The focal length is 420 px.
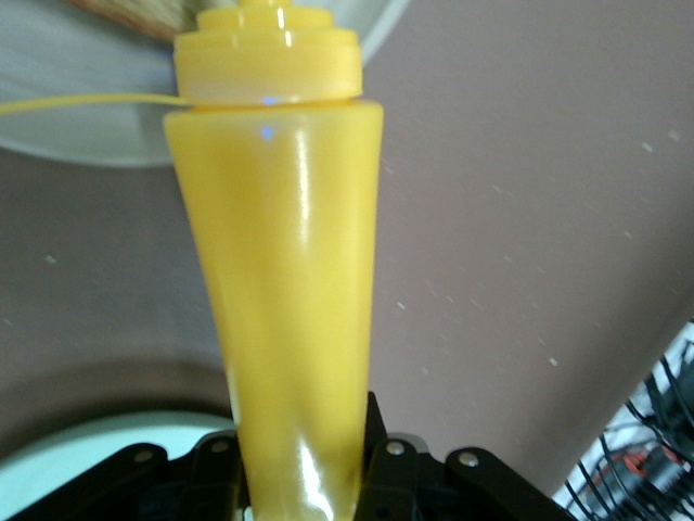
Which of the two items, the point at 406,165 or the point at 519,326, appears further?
the point at 519,326

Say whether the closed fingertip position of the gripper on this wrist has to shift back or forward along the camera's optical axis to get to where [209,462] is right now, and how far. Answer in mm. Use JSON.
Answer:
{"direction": "back", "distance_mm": 54}

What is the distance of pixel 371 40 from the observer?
0.150 metres

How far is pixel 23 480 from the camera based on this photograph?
223mm

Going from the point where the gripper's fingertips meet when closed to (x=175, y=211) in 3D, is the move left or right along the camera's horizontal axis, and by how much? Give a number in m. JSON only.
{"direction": "left", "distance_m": 0.066}

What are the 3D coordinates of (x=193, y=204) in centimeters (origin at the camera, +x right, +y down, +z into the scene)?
(-2.8, -1.0, 7.4)

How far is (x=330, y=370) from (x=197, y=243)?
0.039 meters

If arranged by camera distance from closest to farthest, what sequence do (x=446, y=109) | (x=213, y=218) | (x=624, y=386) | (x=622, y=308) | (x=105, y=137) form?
(x=213, y=218) → (x=105, y=137) → (x=446, y=109) → (x=622, y=308) → (x=624, y=386)

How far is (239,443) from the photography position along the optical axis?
12.0cm

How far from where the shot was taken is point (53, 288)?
7.26 inches

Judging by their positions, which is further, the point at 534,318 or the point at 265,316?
the point at 534,318

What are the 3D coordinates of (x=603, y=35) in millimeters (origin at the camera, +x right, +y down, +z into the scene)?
(126, -113, 206)

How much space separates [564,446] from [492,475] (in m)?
0.451

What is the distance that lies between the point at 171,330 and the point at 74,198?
80 mm

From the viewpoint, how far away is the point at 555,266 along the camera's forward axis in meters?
0.292

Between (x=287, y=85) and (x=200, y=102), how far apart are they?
15 mm

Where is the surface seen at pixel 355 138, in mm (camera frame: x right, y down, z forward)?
(1, -21, 71)

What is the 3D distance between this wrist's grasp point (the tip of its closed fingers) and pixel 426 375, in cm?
16.3

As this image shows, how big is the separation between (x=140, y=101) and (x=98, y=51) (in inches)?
0.76

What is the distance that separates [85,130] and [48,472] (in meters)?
0.197

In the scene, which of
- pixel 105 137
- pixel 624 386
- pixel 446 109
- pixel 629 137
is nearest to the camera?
pixel 105 137

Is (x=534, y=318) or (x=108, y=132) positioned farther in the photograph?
(x=534, y=318)

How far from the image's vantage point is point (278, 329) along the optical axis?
8.2 centimetres

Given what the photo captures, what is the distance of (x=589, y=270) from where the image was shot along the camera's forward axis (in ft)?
1.007

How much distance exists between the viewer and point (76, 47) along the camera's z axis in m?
0.136

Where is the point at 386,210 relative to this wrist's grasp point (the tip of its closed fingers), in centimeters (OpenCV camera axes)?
(3.0, -8.7, 5.7)

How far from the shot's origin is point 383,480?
0.098 meters
